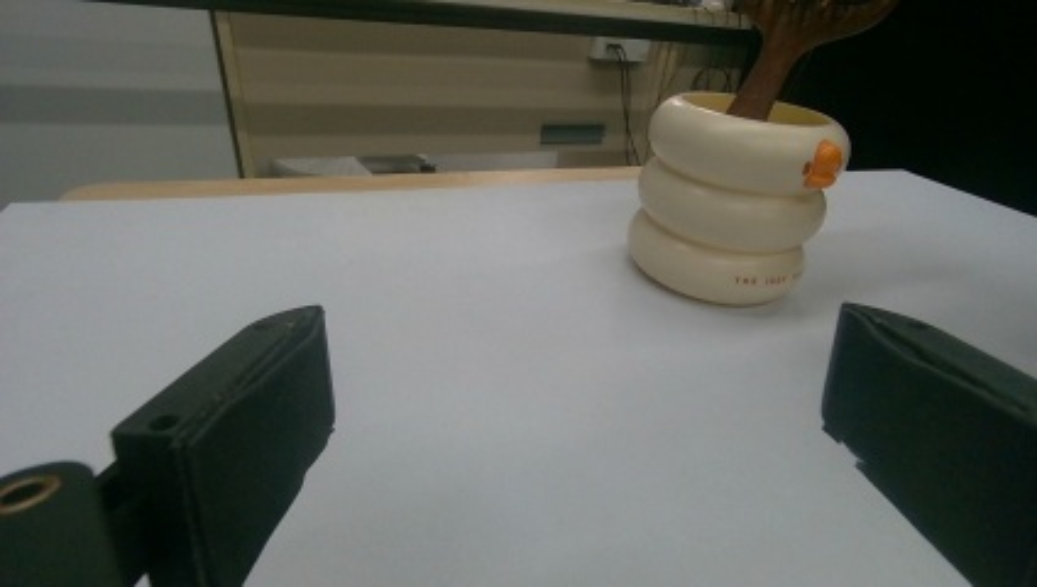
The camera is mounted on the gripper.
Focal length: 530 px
How wide do my fingers need to spread to hold the cream holder?
[A] 0.060m [B] 0.097m
B
